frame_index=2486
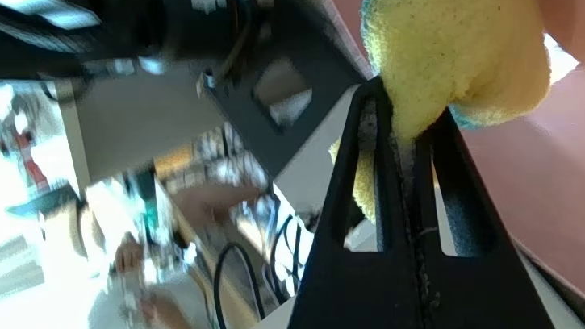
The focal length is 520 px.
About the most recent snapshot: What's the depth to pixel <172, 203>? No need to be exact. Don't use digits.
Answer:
Two hundred six centimetres.
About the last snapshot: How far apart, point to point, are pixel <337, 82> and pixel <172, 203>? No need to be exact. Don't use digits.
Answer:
One hundred seventy-one centimetres.
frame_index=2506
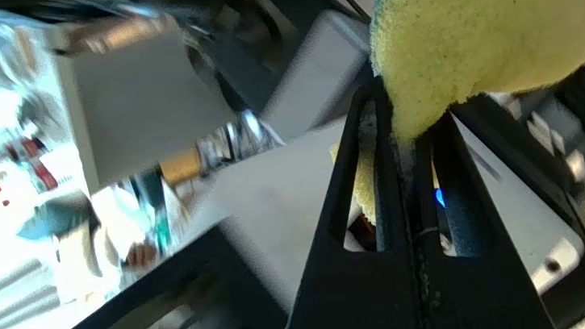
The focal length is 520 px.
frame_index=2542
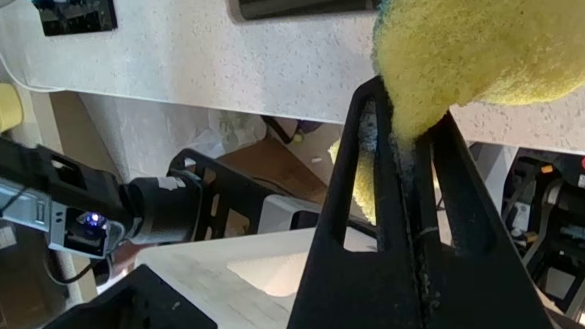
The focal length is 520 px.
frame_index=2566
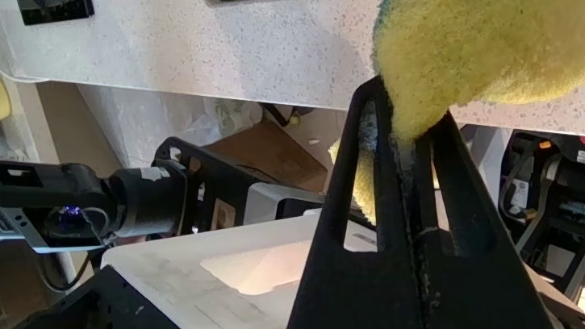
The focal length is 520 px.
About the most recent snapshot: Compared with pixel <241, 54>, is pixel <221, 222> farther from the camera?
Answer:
Yes.
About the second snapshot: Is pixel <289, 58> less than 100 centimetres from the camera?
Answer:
Yes.
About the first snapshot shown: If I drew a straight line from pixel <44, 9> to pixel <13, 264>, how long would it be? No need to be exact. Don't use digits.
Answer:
Four hundred fifty centimetres.
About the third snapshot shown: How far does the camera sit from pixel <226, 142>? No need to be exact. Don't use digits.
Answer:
Two hundred seven centimetres.
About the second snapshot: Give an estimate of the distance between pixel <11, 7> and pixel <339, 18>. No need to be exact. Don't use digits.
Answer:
Twenty-five centimetres.
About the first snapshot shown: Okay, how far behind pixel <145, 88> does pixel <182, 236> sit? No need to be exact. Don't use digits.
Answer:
Forty-two centimetres.
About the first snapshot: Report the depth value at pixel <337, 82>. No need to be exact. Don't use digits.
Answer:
Forty-three centimetres.
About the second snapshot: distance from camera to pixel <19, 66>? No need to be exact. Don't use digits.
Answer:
One hundred sixty centimetres.
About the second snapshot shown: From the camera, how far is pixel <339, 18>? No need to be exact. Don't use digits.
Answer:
Forty-four centimetres.
